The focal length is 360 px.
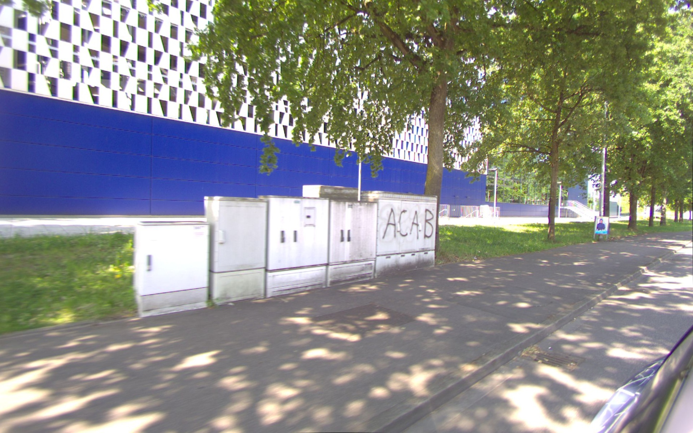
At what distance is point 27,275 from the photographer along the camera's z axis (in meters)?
5.33

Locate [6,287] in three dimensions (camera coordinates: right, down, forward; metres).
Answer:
(-4.30, 0.92, 4.59)

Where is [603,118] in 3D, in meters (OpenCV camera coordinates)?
(11.87, -4.10, 16.24)

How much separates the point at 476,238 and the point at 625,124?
9015 millimetres

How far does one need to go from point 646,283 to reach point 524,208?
4508 cm

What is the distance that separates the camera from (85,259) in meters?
6.33

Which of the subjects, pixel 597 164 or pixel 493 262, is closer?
pixel 493 262

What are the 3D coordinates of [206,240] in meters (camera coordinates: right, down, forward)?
(-1.87, 0.38, 4.97)

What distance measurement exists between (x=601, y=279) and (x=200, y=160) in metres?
17.9

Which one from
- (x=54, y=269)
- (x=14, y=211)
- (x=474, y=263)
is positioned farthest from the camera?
(x=14, y=211)

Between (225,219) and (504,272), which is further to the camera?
(504,272)

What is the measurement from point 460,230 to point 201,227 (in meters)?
15.4

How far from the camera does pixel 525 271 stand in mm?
8114

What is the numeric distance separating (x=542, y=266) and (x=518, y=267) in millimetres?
782

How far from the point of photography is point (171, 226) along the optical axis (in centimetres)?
440

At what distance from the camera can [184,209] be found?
18.7 meters

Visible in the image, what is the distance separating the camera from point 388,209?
706cm

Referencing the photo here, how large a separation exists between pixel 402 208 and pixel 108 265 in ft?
17.5

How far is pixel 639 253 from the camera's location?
41.9 ft

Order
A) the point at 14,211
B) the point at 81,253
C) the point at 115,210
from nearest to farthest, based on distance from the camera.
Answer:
the point at 81,253, the point at 14,211, the point at 115,210

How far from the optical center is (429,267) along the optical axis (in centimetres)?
803

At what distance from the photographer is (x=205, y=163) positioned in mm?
19327

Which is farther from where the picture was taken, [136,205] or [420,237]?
[136,205]
